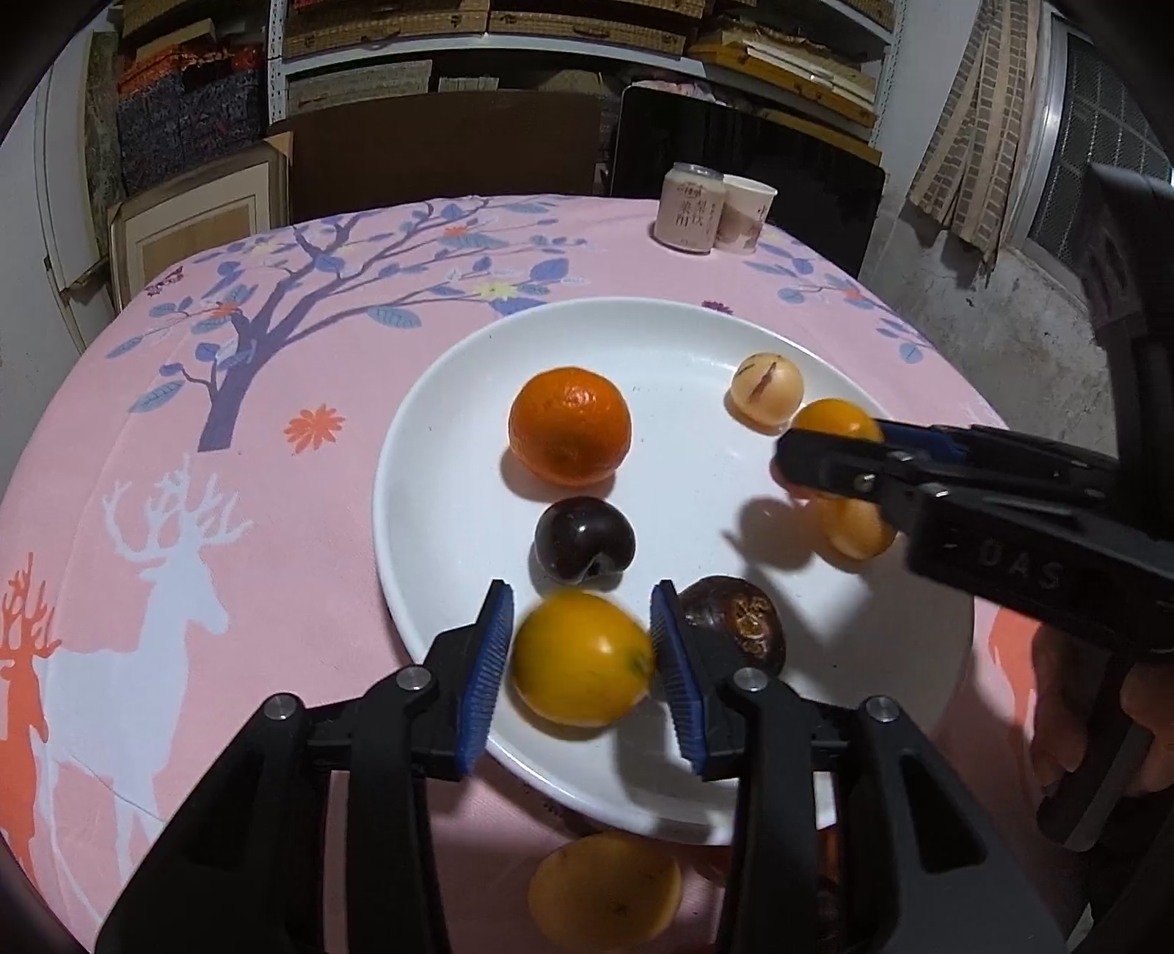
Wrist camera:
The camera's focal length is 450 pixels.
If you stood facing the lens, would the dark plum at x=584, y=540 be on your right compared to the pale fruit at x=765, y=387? Yes.
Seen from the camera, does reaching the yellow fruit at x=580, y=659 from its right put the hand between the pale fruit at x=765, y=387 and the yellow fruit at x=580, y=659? Yes.
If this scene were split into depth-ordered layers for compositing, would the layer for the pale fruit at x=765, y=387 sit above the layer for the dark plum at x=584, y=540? No.
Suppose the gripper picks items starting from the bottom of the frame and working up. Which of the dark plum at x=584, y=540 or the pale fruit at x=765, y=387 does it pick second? The pale fruit.
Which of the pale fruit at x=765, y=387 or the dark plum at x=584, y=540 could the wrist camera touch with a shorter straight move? The dark plum.
